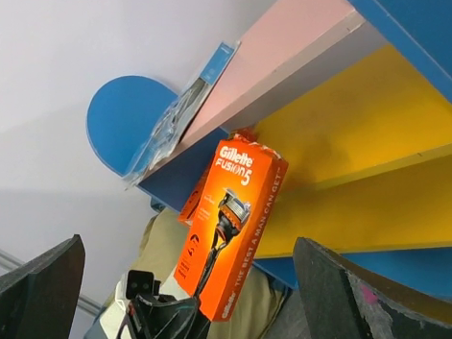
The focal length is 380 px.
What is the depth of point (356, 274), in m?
0.102
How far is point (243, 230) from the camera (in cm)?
37.0
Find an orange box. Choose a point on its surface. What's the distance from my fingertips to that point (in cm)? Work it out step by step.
Where the fingertips would meet: pixel (188, 248), depth ≈ 14.9 cm
Orange box: pixel (247, 171), depth ≈ 38.2 cm
Ahead = object depth - fingertip depth = 38.2 - 14.9 = 23.3 cm
Right of the fingertips ≈ 5.7 cm
Down from the fingertips ≈ -4.5 cm
Total distance = √(ahead² + right² + down²) = √(23.3² + 5.7² + (-4.5)²) = 24.4 cm
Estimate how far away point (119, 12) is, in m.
0.669
